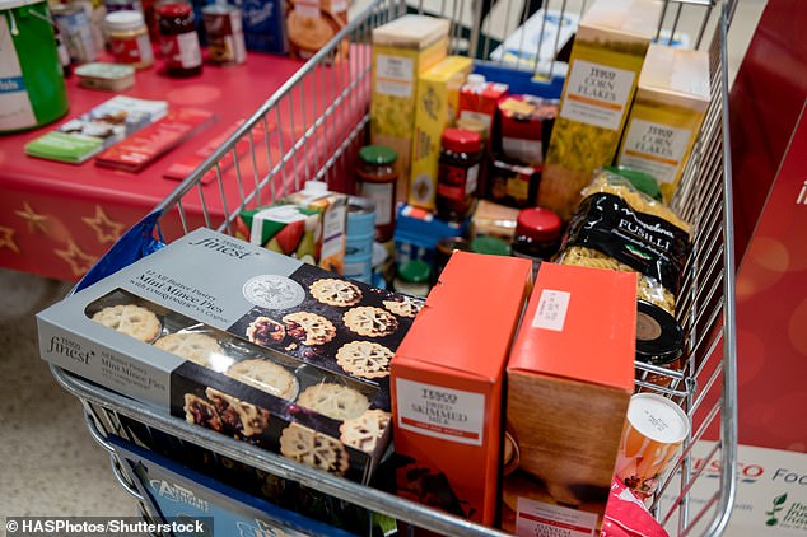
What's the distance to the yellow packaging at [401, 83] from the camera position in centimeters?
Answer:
113.8 centimeters or so.
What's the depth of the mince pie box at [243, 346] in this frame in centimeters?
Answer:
Roughly 62.3 centimeters.
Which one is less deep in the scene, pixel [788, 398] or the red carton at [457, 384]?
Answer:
the red carton at [457, 384]
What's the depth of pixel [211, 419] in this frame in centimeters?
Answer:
Around 58.7 centimeters.
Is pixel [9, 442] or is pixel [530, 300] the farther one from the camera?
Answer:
Pixel [9, 442].
